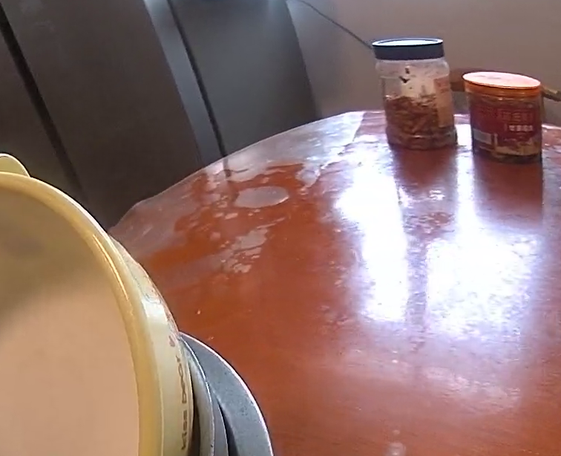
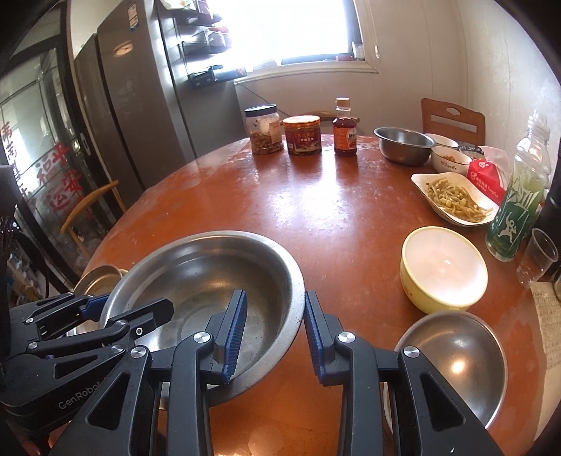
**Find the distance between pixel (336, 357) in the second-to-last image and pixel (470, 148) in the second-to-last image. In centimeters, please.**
My estimate is 41.4 cm.

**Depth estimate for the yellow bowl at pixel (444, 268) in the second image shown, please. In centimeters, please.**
Somewhere near 20.4 cm.

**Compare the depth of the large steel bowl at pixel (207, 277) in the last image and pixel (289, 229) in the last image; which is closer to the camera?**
It looks like the large steel bowl at pixel (207, 277) in the last image is nearer.

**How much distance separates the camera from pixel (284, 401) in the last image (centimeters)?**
Its depth is about 15.4 cm.

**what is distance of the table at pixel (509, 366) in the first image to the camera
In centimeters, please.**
Somewhere near 24.3 cm.

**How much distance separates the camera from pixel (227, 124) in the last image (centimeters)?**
Roughly 118.9 cm.

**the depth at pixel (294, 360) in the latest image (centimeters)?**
The camera is 18.5 cm from pixel (294, 360) in the latest image.

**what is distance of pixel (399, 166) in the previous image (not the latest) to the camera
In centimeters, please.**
Estimated at 53.7 cm.

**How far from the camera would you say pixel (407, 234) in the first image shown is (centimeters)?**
The camera is 39.3 cm from pixel (407, 234) in the first image shown.

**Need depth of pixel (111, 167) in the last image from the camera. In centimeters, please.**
Pixel (111, 167) in the last image sits about 118.0 cm away.

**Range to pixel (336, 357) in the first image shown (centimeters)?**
Approximately 27.4 cm.

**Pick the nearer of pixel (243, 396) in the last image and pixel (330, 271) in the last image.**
Pixel (243, 396) in the last image, by the look of it.

